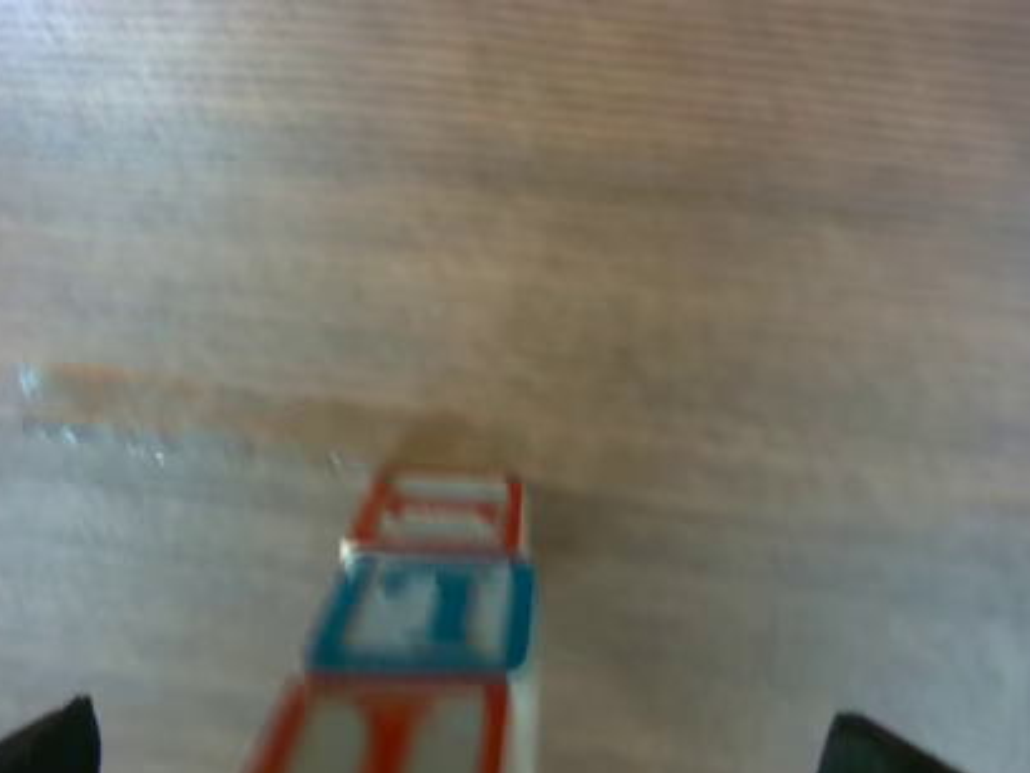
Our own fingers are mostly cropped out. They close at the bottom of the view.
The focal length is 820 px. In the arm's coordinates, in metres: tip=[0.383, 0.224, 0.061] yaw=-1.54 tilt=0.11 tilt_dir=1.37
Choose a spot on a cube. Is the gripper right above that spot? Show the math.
Cube: pixel (429, 512)
Where the gripper would land: (456, 751)
Gap right in the image ≈ -0.012 m
Gap up in the image ≈ 0.001 m
Image right, in the arm's axes = (cos(yaw), sin(yaw)) = (cos(-1.54), sin(-1.54)) = (0.031, -1.000)
Image up, in the arm's axes = (-sin(yaw), cos(yaw)) = (1.000, 0.031)
Move = gap right × image right + gap up × image up = -0.012 × (0.031, -1.000) + 0.001 × (1.000, 0.031) = (0.001, 0.012) m
New position = tip + move = (0.383, 0.224) + (0.001, 0.012) = (0.384, 0.236) m
Distance to move = √(0.001² + 0.012²) = 0.012 m
Lined up (within 0.02 m)? 0.012 < 0.02, so yes
